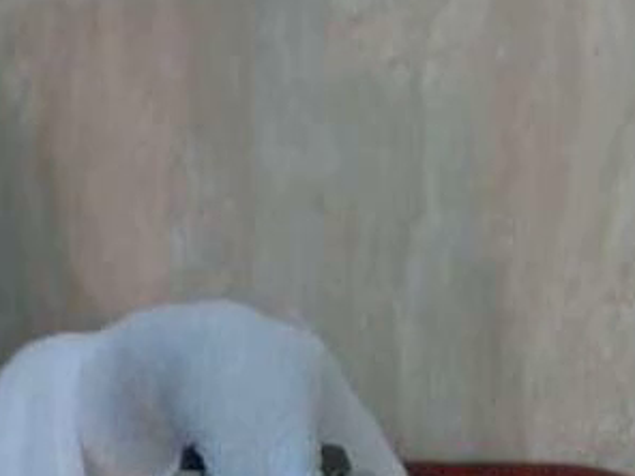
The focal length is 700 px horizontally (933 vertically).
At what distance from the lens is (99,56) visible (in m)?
0.316

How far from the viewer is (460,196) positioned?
34.4 cm

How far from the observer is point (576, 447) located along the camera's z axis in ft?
1.319

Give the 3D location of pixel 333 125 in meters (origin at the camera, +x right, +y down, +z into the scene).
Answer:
(0.006, -0.040, 0.330)

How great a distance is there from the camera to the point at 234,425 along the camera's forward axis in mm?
185

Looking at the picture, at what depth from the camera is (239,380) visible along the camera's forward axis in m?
0.194

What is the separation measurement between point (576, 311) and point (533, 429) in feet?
0.196

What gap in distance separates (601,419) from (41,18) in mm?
328

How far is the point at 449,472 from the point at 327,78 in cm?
18.6

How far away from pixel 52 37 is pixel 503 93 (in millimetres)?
208

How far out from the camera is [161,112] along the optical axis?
1.071 feet

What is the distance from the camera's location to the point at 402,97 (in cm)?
32.5

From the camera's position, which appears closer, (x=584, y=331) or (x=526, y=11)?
(x=526, y=11)

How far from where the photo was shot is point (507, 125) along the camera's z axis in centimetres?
33.1

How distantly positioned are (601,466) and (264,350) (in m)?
0.275

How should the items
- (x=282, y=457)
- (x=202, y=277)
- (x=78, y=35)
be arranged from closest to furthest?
(x=282, y=457) → (x=78, y=35) → (x=202, y=277)

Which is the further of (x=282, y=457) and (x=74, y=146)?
(x=74, y=146)

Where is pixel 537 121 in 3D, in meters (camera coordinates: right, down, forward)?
(0.098, -0.040, 0.330)

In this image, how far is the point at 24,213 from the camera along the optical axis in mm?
346

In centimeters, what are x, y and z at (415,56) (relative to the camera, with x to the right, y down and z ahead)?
(4.2, -6.1, 31.8)

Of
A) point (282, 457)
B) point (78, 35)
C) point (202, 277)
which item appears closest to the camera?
point (282, 457)

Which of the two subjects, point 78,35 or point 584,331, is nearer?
point 78,35

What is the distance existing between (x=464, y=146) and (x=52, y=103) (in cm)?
19.7
